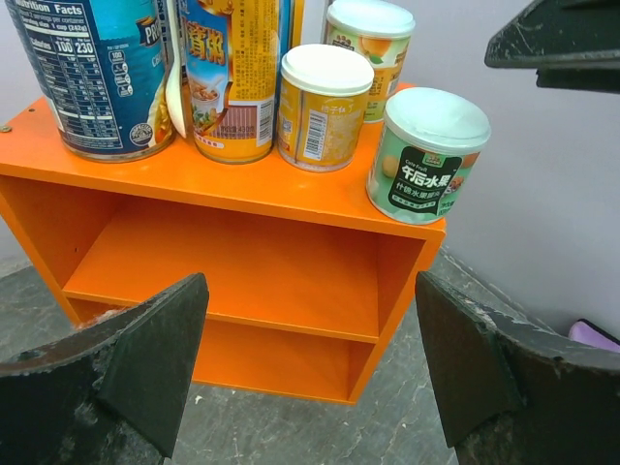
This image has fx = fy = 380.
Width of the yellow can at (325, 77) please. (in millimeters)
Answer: 61 millimeters
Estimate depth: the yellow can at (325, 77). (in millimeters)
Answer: 249 millimeters
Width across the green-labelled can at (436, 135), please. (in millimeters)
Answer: 60 millimeters
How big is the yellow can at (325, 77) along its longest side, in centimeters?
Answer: 9.2 centimeters
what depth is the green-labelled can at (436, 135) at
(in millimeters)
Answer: 222 millimeters
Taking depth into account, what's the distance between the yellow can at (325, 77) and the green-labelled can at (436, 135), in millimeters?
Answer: 83 millimeters
